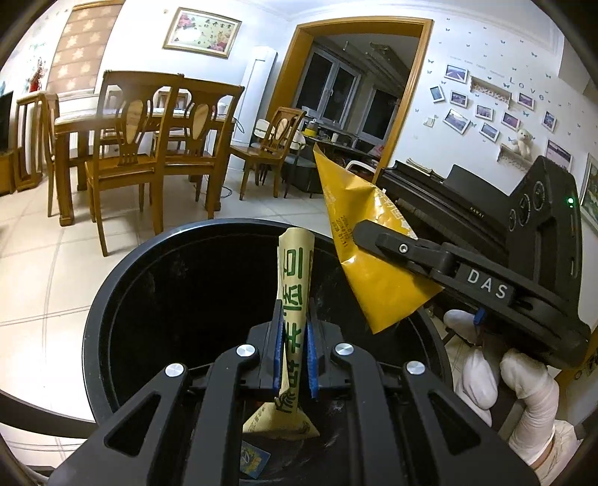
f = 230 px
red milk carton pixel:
not in the image
round black plastic bin (x, y):
(111, 299)
the pale green-lettered wrapper camera distance:
0.11 metres
